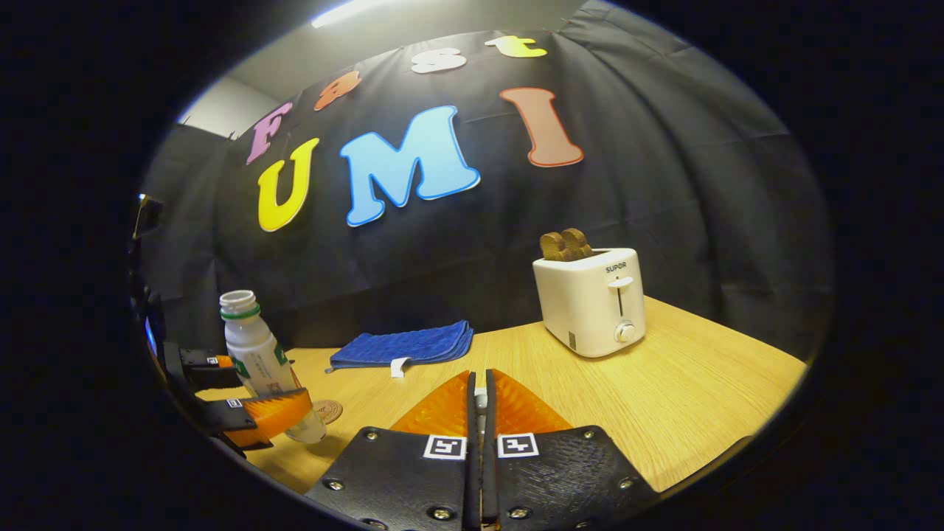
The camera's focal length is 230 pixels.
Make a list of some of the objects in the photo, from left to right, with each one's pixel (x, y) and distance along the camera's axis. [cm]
1. round wooden coaster: [329, 410], 24.8 cm
2. blue letter M: [429, 140], 48.6 cm
3. blue towel: [448, 343], 44.8 cm
4. white toaster: [594, 305], 27.1 cm

